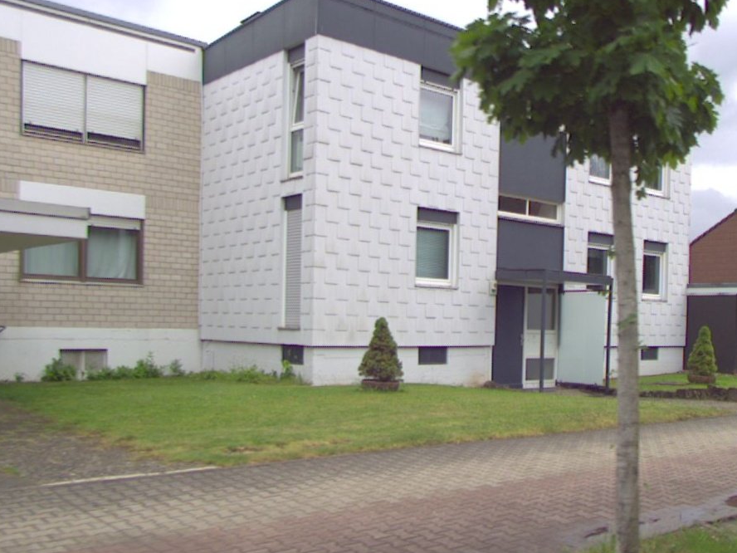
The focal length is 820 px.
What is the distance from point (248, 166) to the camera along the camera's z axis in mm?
17265

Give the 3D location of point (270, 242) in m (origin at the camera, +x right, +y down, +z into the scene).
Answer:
(-1.90, -0.62, 16.47)

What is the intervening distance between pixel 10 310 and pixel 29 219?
256 inches

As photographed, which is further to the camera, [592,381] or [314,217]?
[592,381]

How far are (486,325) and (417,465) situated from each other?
10.4m

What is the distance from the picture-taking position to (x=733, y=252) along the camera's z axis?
3662 centimetres

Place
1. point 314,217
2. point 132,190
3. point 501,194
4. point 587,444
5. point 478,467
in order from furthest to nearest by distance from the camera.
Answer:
point 501,194, point 132,190, point 314,217, point 587,444, point 478,467

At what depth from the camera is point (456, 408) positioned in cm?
1113

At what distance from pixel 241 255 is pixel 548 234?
7.11 meters

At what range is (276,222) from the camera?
16.3m

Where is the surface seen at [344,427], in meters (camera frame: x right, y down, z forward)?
(-0.27, 1.70, 9.58)

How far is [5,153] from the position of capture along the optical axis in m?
16.5

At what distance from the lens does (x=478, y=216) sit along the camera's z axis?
58.3ft

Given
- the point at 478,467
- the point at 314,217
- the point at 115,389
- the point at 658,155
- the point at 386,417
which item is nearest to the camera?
the point at 658,155

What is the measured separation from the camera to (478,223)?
17741 mm

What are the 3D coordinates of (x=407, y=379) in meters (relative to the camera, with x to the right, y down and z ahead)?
(0.79, 1.99, 16.52)

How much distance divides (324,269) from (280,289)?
4.11ft

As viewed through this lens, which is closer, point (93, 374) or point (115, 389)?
point (115, 389)

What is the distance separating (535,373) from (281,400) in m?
9.61

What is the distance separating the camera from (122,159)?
17.9 m

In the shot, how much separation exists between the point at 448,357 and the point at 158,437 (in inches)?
366

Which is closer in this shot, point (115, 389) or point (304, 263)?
point (115, 389)

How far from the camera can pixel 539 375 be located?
19877mm
